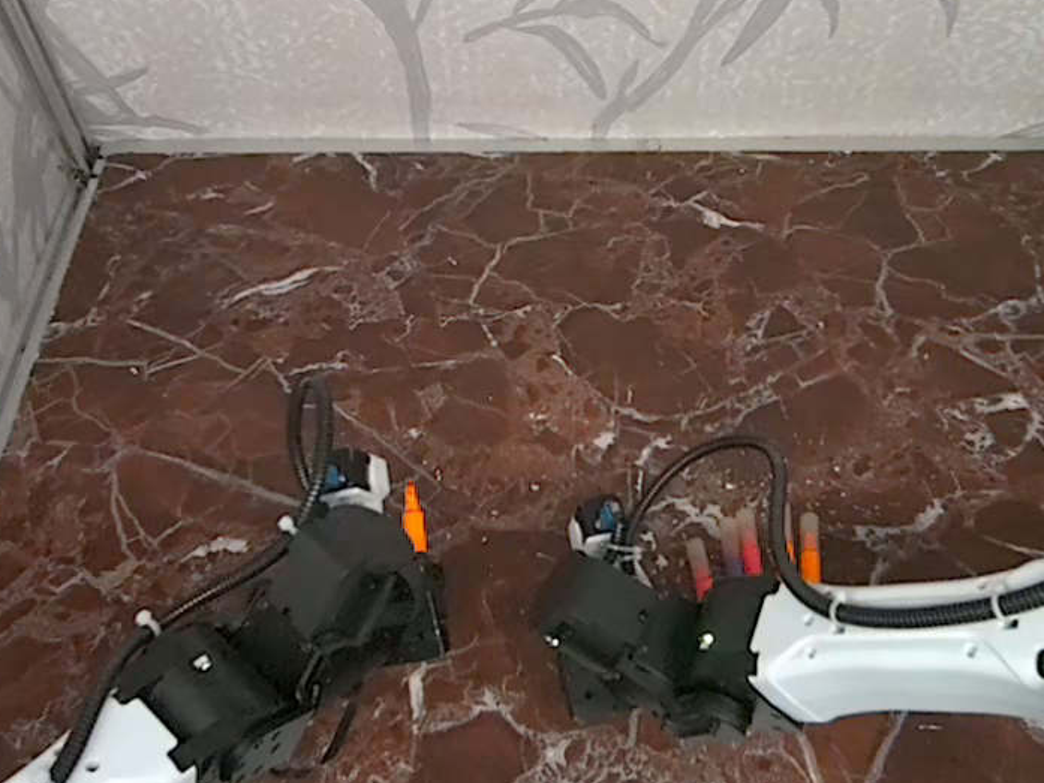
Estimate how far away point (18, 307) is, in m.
1.161
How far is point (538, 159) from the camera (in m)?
1.246
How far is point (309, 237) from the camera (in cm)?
116.1
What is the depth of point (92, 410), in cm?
102.9
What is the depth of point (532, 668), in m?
0.872
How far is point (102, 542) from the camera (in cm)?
94.3
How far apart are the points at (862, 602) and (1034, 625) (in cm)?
9.7
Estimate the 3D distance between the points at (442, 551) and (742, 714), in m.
0.378
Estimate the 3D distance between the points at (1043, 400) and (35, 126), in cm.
106.8
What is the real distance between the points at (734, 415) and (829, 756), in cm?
29.9
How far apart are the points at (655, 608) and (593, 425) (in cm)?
34.3
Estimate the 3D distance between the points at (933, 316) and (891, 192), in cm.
16.9
